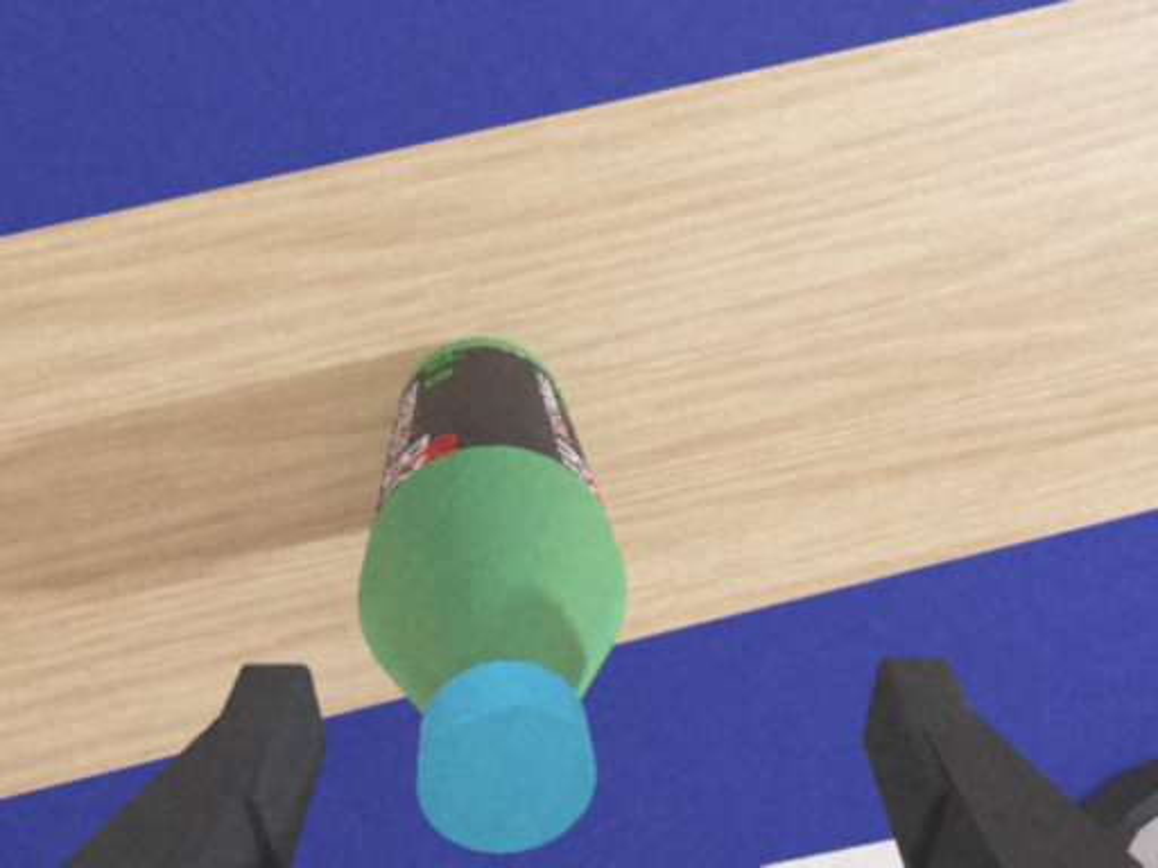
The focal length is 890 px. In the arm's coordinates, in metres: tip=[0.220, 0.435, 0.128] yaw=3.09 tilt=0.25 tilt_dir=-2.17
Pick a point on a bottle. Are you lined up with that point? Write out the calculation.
Bottle: at (491, 593)
Going straight down, the gripper lands at: (559, 554)
Gap right in the picture ≈ -0.014 m
Gap up in the picture ≈ -0.002 m
Picture right, in the arm's axes = (cos(yaw), sin(yaw)) = (cos(3.09), sin(3.09)) = (-0.999, 0.052)
Picture up, in the arm's axes = (-sin(yaw), cos(yaw)) = (-0.052, -0.999)
Move = gap right × picture right + gap up × picture up = -0.014 × (-0.999, 0.052) + (-0.002) × (-0.052, -0.999) = (0.014, 0.001) m
Goal = tip + move = (0.220, 0.435) + (0.014, 0.001) = (0.234, 0.436) m
Length of the move = √(0.014² + 0.001²) = 0.014 m
Lined up (within 0.02 m)? 0.014 < 0.02, so yes
